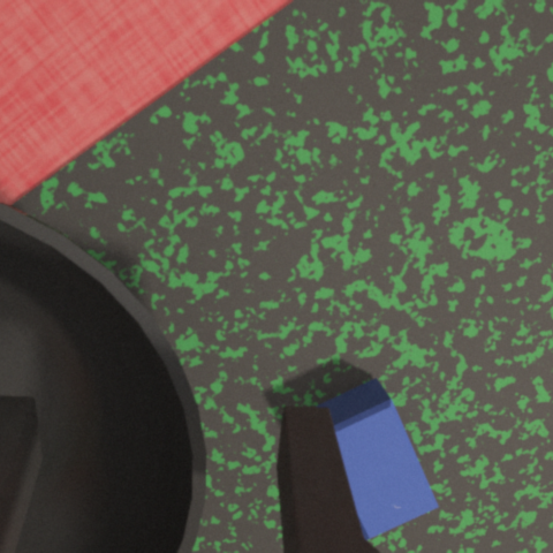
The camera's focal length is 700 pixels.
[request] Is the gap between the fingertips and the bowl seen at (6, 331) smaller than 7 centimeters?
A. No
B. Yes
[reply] B
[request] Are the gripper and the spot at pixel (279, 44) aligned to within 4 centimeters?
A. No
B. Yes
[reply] A
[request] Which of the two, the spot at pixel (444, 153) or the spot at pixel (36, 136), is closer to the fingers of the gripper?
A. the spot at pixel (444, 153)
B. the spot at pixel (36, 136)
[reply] B
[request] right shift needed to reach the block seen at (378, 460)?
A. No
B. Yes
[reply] B
